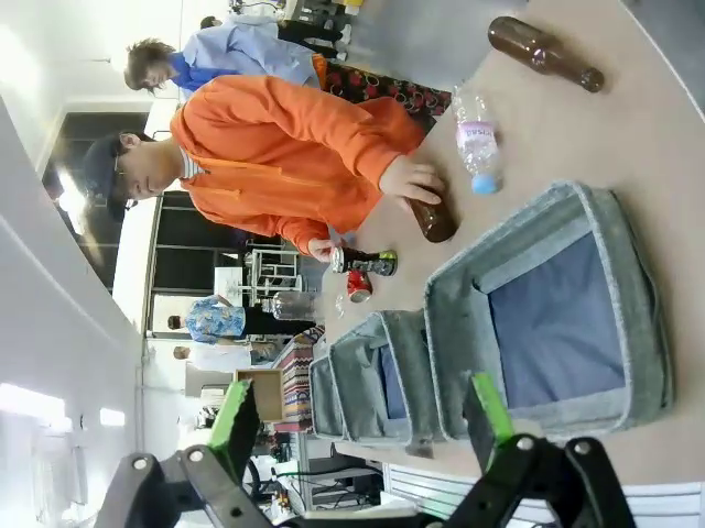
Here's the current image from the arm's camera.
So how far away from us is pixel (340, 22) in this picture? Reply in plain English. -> Pixel (340, 22) sits about 375 cm away.
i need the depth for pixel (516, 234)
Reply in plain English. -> 41 cm, roughly.
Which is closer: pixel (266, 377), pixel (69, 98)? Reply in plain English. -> It looks like pixel (266, 377) is nearer.
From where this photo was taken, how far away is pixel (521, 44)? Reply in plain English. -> Pixel (521, 44) sits about 39 cm away.
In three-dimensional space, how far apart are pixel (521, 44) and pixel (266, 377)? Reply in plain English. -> 263 cm or so.
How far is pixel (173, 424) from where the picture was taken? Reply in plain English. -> About 510 cm from the camera.
